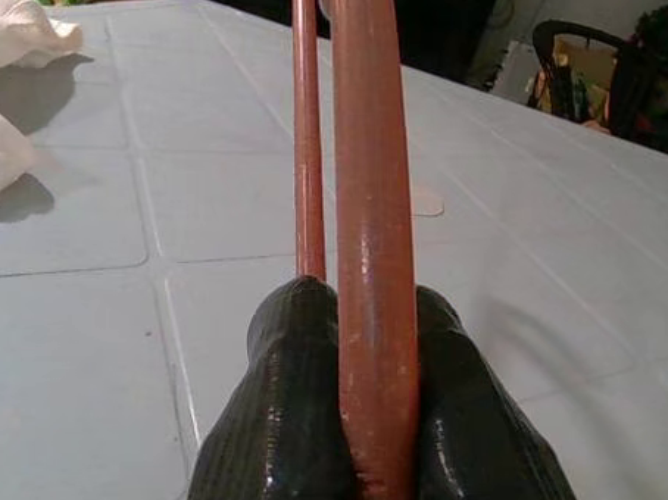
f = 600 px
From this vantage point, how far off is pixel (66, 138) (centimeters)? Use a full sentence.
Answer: Measured from the camera, pixel (66, 138) is 32.3 centimeters away.
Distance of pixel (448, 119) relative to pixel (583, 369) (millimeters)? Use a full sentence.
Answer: Measured in 3D, the distance from pixel (583, 369) to pixel (448, 119) is 344 millimeters.
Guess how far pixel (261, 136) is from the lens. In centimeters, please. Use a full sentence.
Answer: The depth of pixel (261, 136) is 40.5 centimeters.
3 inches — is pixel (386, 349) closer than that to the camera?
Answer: Yes
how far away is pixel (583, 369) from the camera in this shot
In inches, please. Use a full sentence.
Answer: Pixel (583, 369) is at a depth of 10.8 inches.
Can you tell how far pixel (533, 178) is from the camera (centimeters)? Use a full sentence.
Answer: The depth of pixel (533, 178) is 49.2 centimeters.
